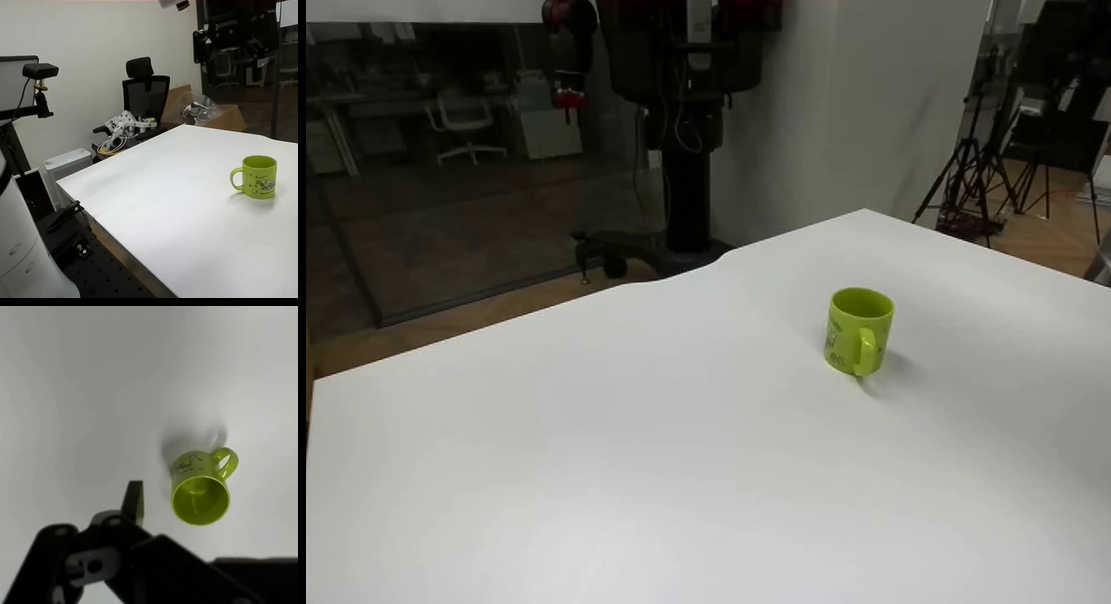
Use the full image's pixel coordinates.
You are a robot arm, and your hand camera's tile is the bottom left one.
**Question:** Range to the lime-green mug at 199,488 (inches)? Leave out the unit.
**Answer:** 20.4

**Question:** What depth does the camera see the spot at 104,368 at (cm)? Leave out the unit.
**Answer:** 45.8

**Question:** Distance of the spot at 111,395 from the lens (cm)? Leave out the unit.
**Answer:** 47.4

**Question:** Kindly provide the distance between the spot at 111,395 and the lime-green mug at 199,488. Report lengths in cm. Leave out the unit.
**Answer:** 21.2

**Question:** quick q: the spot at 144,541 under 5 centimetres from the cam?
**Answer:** no

